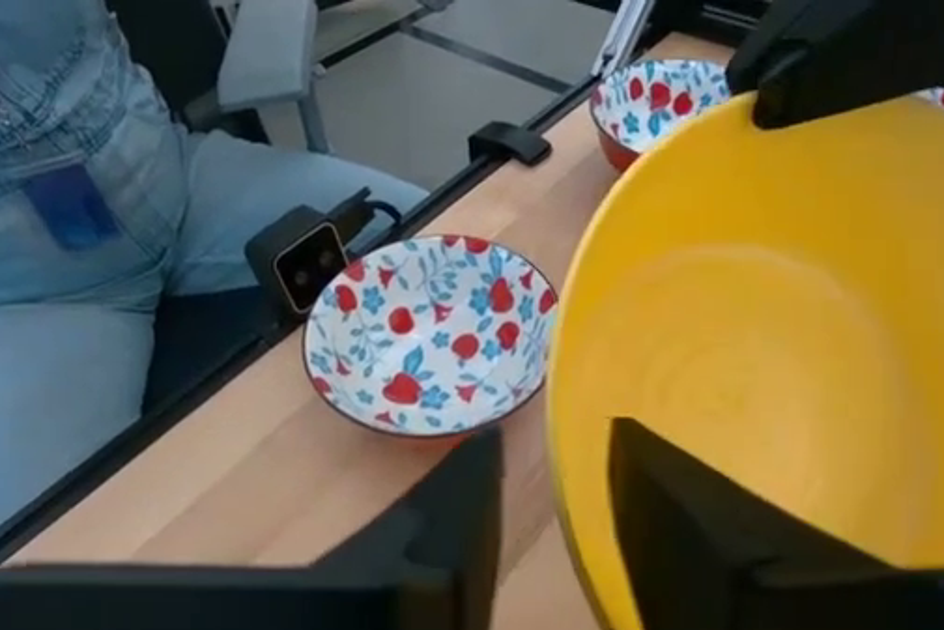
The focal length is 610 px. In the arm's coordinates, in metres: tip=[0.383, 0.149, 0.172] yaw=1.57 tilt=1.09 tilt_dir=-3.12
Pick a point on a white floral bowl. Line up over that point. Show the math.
White floral bowl: pixel (429, 324)
Spot straight below the gripper: below the image
Error right in the image ≈ -0.051 m
Error up in the image ≈ 0.168 m
Image right, in the arm's axes = (cos(yaw), sin(yaw)) = (cos(1.57), sin(1.57)) = (0.001, 1.000)
Image up, in the arm's axes = (-sin(yaw), cos(yaw)) = (-1.000, 0.001)
Move = error right · image right + error up · image up = -0.051 · (0.001, 1.000) + 0.168 · (-1.000, 0.001) = (-0.168, -0.051) m
Goal = tip + move = (0.383, 0.149) + (-0.168, -0.051) = (0.215, 0.098) m
Distance to move = √((-0.168)² + (-0.051)²) = 0.176 m
Lined up before moving (within 0.02 m)? 0.176 ≥ 0.02, so no
